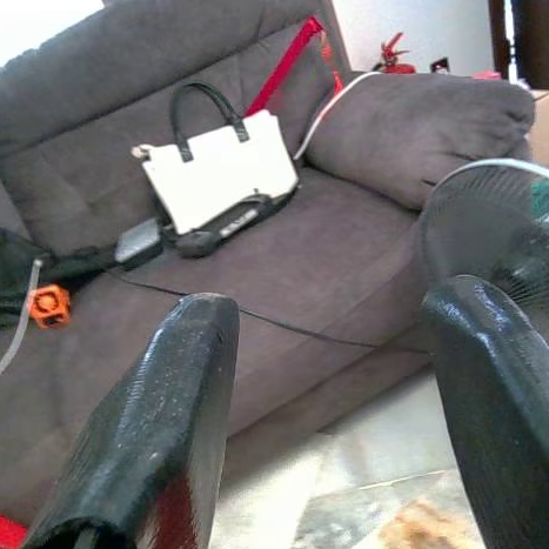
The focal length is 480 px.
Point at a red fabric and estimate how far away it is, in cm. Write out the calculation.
Position in the image: (310, 28)
Opposite edges: (246, 115), (317, 22)
Span in pixels = √((317 − 246)² + (115 − 22)²) = 117 px
Actual span ≈ 26.6 cm
Depth = focal length × actual span ÷ span in pixels = 480 × 26.6 ÷ 117 = 109.1 cm
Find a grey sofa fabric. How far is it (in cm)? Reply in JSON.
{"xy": [375, 141], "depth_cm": 88.1}
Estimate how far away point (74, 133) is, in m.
1.06
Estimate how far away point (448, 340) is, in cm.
8.8
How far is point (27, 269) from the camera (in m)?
1.00
